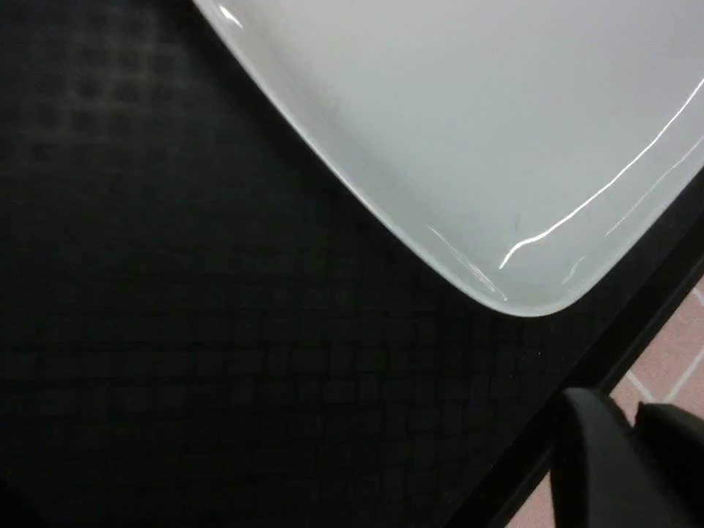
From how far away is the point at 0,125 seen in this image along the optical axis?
0.196 meters

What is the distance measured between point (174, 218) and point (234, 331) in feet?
0.132

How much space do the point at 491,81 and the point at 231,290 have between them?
0.405ft

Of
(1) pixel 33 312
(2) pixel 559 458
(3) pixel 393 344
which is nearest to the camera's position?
(2) pixel 559 458

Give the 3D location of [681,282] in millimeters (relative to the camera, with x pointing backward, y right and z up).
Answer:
(-272, 138, -8)

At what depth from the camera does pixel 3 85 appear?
0.198m

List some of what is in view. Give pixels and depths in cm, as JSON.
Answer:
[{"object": "plate", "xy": [493, 110], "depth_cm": 24.6}]

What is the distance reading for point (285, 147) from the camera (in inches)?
8.72

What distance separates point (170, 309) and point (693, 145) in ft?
0.697

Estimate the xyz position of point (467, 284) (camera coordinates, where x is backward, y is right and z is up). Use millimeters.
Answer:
(-220, 39, -7)

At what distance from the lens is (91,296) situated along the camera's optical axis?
200 millimetres

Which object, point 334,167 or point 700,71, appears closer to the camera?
point 334,167

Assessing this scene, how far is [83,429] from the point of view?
0.648 ft

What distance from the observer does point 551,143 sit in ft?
0.830

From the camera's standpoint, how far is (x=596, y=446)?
3.65 inches

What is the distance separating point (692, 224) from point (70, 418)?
0.818ft

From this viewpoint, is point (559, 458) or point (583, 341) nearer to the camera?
point (559, 458)

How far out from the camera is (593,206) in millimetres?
254
